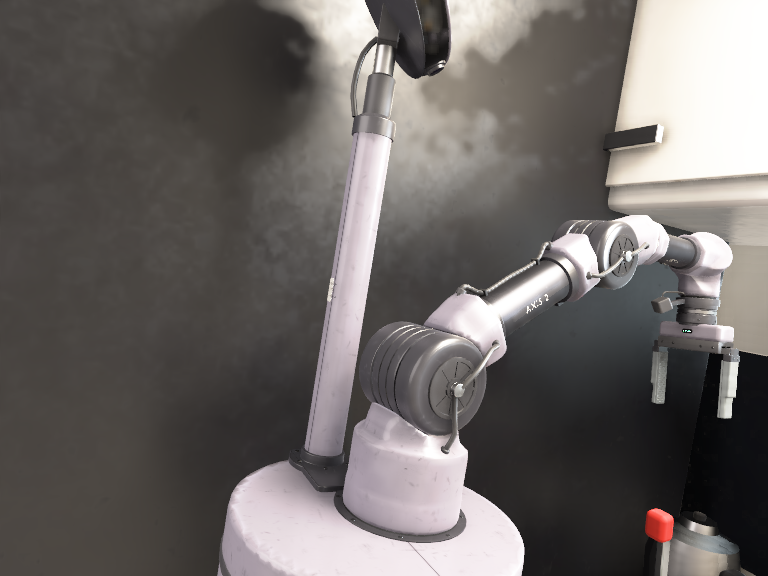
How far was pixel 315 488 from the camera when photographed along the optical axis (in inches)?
26.32

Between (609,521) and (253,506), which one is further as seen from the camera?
(609,521)

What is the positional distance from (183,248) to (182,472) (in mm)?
381

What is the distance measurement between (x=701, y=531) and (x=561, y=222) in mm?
814

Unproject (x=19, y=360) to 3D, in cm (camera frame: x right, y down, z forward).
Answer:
(-53.9, 10.7, 80.9)

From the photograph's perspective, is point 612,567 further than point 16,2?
Yes

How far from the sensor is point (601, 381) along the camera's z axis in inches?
53.52

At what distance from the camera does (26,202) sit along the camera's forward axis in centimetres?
79.3

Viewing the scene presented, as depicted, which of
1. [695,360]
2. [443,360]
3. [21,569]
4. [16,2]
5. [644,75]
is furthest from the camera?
[695,360]

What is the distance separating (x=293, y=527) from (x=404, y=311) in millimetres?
576

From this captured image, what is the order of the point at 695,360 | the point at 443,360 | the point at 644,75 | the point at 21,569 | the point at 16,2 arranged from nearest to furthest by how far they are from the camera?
the point at 443,360
the point at 16,2
the point at 21,569
the point at 644,75
the point at 695,360

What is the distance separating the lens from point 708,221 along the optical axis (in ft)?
4.123

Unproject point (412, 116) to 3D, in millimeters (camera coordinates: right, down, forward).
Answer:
(55, -330, 1053)

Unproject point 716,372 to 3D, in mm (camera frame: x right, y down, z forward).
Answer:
(1034, 263, 1702)

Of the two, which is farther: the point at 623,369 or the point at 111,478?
the point at 623,369

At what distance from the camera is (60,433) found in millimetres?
843

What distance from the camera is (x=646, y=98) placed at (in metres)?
1.224

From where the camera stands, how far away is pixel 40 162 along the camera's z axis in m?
0.795

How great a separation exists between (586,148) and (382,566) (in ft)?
3.448

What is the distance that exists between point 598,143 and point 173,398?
1.060m

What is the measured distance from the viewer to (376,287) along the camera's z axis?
1057 millimetres

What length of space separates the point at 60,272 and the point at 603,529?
4.515 ft

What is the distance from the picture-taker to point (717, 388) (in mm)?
1693
